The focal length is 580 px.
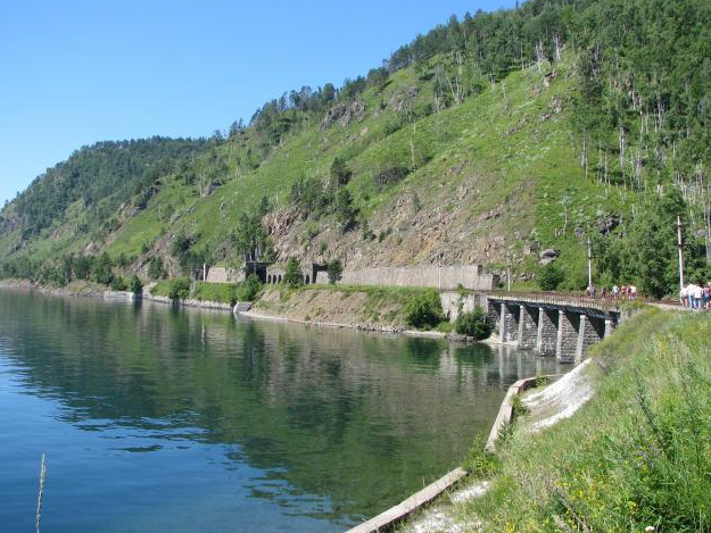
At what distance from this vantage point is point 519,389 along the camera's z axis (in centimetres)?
3511

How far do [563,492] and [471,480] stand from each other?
322 inches

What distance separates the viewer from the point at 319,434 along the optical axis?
1223 inches

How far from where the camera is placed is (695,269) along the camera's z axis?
5767 cm

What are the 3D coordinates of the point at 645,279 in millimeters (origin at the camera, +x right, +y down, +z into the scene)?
(29634, 1280, 59880)

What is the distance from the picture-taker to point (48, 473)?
24923mm

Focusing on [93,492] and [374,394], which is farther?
[374,394]

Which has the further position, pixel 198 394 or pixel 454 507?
pixel 198 394

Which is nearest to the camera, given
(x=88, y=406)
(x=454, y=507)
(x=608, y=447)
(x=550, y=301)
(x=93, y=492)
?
(x=608, y=447)

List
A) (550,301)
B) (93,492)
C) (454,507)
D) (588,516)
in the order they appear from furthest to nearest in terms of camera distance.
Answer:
(550,301)
(93,492)
(454,507)
(588,516)

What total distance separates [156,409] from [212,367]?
15.8m

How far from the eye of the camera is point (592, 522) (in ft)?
33.3

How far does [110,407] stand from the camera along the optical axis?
36.6 meters

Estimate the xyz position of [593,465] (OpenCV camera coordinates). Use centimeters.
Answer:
(502, 421, 1243)

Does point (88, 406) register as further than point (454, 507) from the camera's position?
Yes

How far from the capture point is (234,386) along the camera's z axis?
4351 centimetres

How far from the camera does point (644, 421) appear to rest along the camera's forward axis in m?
13.0

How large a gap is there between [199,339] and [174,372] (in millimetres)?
26234

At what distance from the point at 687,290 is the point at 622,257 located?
2986 cm

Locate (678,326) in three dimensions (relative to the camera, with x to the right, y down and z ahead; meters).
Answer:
(14.10, 2.63, 25.63)

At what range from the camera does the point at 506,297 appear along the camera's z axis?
72.5 meters

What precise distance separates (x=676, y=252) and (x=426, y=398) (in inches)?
1377

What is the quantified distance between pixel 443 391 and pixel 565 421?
2265 centimetres
